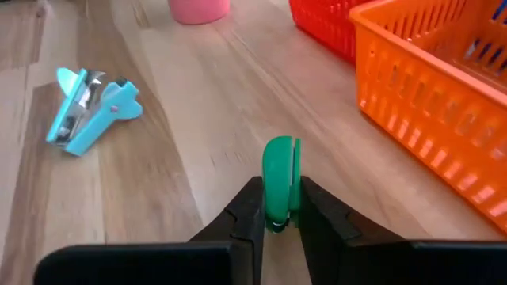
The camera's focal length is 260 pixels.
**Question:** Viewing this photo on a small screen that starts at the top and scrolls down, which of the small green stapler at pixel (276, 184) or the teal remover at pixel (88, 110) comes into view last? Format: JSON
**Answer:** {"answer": "the small green stapler"}

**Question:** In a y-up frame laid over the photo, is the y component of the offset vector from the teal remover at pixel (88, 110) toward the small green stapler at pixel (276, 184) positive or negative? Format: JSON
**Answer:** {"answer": "negative"}

